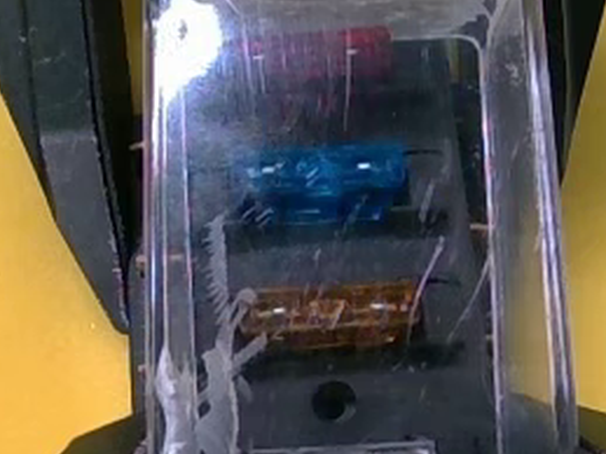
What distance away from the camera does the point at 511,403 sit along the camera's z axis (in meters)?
0.089

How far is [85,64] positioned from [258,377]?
5.0cm

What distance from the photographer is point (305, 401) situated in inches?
3.45

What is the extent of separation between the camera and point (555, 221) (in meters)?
0.094

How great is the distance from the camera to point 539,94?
0.099 metres

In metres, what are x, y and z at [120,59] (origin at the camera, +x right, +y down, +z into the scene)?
(-0.024, -0.022, 0.124)

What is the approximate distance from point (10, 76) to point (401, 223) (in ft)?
0.183

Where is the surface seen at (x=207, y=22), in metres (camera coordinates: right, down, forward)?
(-0.010, -0.021, 0.101)

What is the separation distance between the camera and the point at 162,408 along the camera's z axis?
0.284 feet

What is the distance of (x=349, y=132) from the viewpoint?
9.8 cm

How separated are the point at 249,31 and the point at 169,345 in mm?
35

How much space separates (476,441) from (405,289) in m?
0.016

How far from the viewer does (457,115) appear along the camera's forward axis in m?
0.099

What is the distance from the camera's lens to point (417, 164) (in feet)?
0.318

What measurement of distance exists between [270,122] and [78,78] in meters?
0.032

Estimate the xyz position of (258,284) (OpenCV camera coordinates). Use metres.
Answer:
(-0.005, 0.006, 0.092)

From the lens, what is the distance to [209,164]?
96 mm
